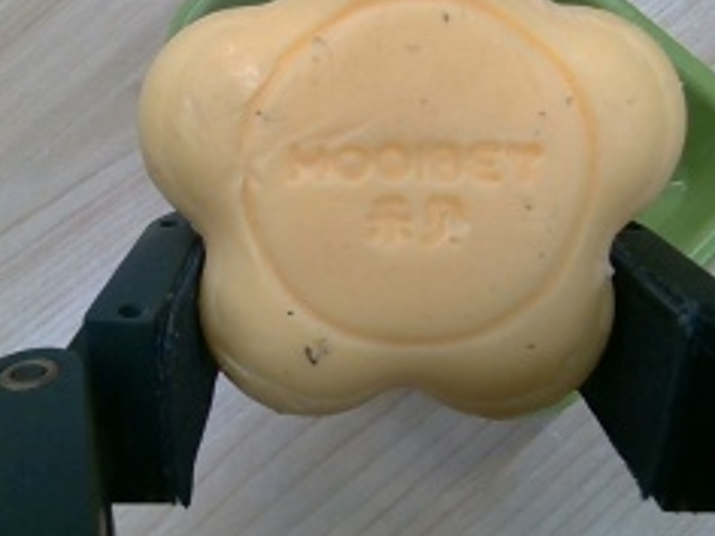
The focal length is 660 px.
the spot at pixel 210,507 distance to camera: 172 mm.
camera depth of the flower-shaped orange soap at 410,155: 61 mm.
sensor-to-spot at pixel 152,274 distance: 75 mm.
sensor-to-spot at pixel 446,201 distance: 63 mm.
